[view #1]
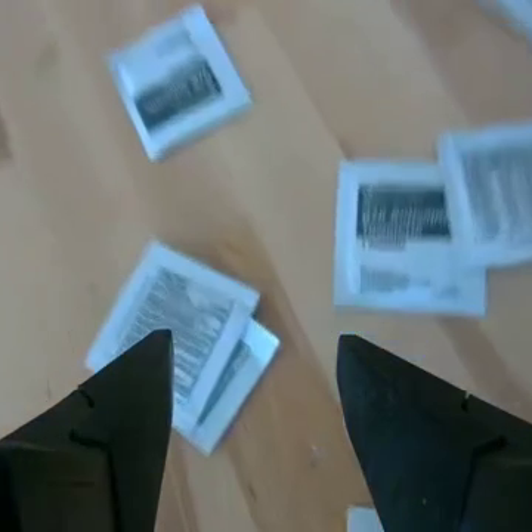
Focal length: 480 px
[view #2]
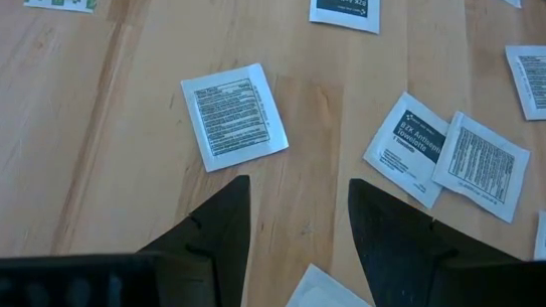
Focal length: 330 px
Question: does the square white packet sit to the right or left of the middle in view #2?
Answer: right

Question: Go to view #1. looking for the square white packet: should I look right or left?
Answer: left

